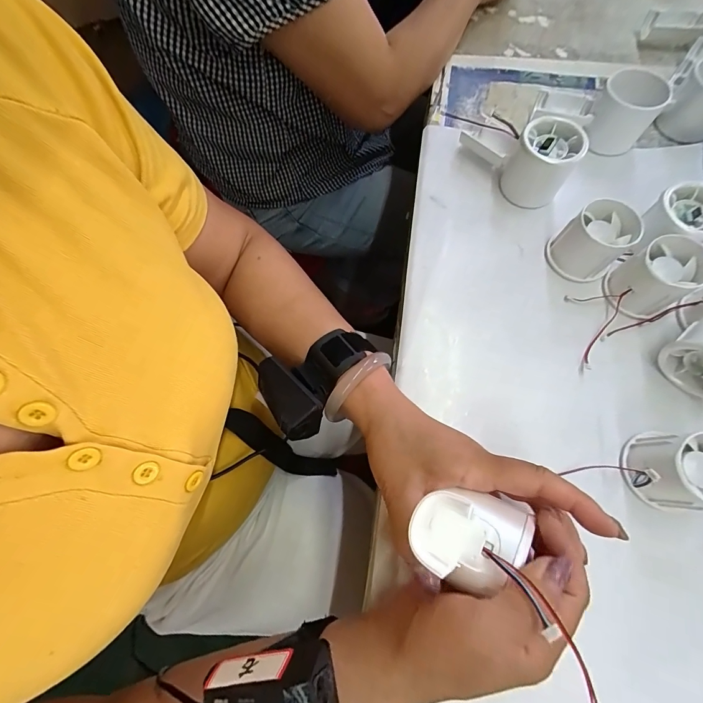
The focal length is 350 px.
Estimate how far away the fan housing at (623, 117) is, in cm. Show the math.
Opposite edges: (656, 74), (590, 151)
Physical size ≈ 10.5 cm
Size in the image = sqrt((656 - 590)^2 + (151 - 74)^2) = 101 px
Depth = focal length * physical size / size in the image = 350 * 10.5 / 101 = 36.4 cm
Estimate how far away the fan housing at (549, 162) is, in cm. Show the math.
Opposite edges: (569, 120), (513, 205)
Physical size ≈ 9.9 cm
Size in the image = sqrt((569 - 513)^2 + (205 - 120)^2) = 102 px
Depth = focal length * physical size / size in the image = 350 * 9.9 / 102 = 34.0 cm
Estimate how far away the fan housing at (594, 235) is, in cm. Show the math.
Opposite edges: (558, 274), (629, 207)
Physical size ≈ 8.9 cm
Size in the image = sqrt((629 - 558)^2 + (274 - 207)^2) = 98 px
Depth = focal length * physical size / size in the image = 350 * 8.9 / 98 = 31.8 cm
